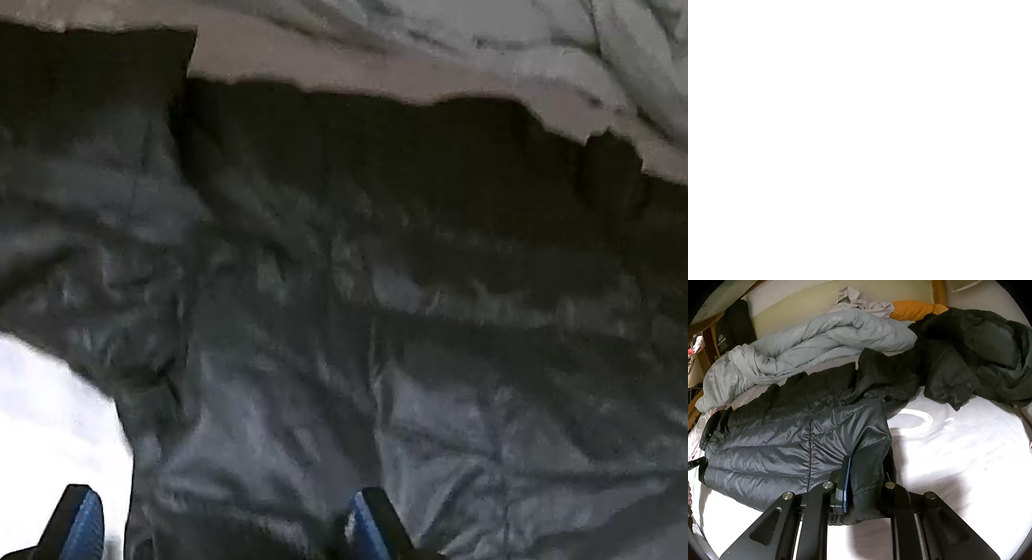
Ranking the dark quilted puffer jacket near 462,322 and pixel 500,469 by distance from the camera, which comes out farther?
The dark quilted puffer jacket near 462,322 is the more distant one.

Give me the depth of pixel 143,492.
It's roughly 0.148 m from the lens.

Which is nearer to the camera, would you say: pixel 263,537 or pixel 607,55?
pixel 263,537

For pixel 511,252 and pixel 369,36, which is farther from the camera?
Pixel 369,36 is further.

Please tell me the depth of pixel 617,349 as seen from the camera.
About 0.268 m.

